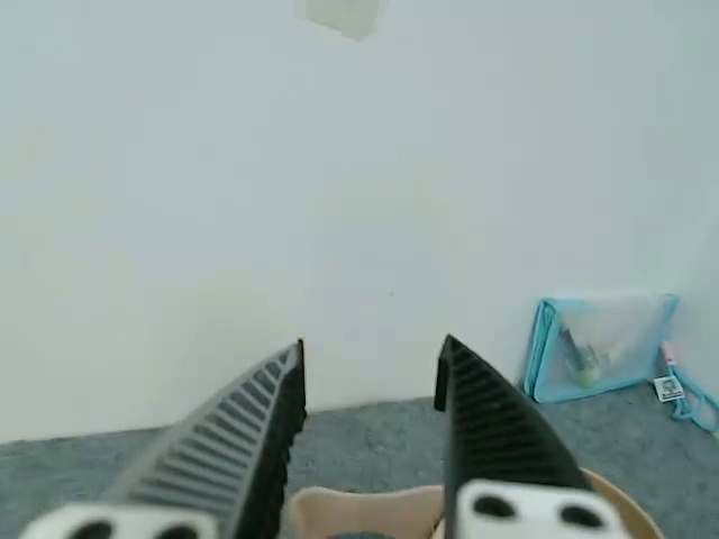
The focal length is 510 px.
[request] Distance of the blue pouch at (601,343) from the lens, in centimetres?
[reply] 55.1 centimetres, roughly.
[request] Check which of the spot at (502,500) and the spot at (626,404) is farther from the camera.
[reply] The more distant is the spot at (626,404).
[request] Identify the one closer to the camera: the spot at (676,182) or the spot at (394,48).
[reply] The spot at (394,48), it seems.
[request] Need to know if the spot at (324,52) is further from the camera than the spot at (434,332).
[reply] no
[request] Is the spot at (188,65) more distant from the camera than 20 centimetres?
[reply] yes
